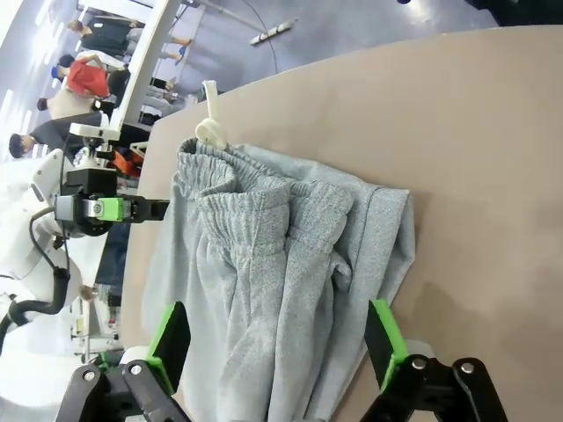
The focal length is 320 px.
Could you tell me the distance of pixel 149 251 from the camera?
2.023 feet

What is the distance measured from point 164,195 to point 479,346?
55.4 cm

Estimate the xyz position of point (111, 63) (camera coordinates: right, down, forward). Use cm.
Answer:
(-208.2, -189.7, 318.1)

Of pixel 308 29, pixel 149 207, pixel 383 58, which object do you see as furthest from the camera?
pixel 308 29

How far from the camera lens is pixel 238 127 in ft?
1.23

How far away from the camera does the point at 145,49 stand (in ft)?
4.62

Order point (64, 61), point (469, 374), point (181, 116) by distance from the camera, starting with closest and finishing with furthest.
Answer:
point (469, 374), point (181, 116), point (64, 61)

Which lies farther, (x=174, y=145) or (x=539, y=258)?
(x=174, y=145)

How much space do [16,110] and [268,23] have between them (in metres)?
3.85

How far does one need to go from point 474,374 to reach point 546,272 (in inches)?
3.13

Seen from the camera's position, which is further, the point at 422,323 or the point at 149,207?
the point at 149,207

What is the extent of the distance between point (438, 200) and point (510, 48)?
107 mm

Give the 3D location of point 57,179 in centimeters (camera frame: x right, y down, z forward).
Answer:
(-29.6, -5.2, 34.6)

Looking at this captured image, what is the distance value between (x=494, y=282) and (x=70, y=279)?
1.505 ft

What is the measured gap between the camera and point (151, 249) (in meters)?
0.60

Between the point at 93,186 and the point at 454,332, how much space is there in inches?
14.88

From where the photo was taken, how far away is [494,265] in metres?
0.14

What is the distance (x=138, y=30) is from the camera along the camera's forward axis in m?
3.32

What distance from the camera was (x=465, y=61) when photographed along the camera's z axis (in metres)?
0.16

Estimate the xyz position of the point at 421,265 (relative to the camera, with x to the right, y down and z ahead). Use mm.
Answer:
(82, 27, 173)

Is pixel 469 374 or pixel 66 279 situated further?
pixel 66 279

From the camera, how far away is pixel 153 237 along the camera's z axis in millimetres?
595

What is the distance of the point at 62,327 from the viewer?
2.01 meters
